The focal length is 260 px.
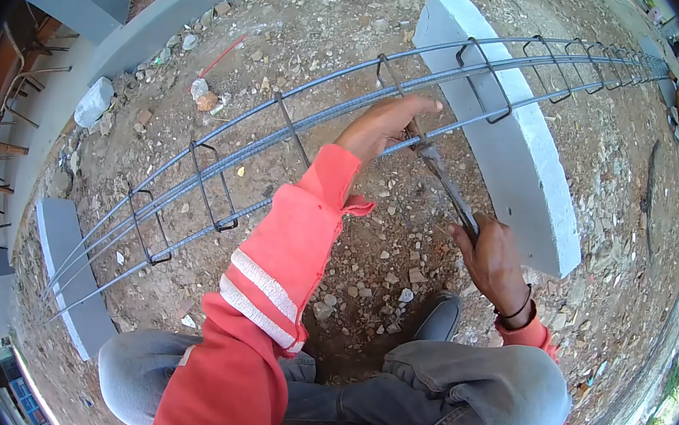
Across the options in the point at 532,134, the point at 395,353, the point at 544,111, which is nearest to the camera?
the point at 532,134

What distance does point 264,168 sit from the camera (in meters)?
0.57

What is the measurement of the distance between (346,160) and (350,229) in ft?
1.00

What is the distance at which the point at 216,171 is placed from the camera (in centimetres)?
33.5

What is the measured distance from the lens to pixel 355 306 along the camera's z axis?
1.807 ft

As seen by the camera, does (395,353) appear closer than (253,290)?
No

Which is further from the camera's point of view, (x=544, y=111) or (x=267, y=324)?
(x=544, y=111)

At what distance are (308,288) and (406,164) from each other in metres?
0.38

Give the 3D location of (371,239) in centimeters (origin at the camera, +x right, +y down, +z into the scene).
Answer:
(7.1, 5.9, 55.0)

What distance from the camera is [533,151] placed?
319 millimetres

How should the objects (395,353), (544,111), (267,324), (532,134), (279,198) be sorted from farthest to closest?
(544,111)
(395,353)
(532,134)
(279,198)
(267,324)

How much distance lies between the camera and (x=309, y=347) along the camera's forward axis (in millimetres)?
563

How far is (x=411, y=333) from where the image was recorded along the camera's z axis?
1.771 ft

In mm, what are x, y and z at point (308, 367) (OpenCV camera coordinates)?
(-64, 316, 450)

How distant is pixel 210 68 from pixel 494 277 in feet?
2.67

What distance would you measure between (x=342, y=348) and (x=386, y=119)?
518 millimetres

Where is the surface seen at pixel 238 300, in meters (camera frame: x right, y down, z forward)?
(-0.089, 0.078, 0.203)

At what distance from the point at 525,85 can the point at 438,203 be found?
31.9cm

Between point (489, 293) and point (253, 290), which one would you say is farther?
point (489, 293)

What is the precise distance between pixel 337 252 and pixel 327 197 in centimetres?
31.3

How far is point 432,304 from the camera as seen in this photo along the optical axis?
1.726 ft

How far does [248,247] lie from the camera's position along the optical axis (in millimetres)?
235

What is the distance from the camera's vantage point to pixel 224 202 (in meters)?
0.58
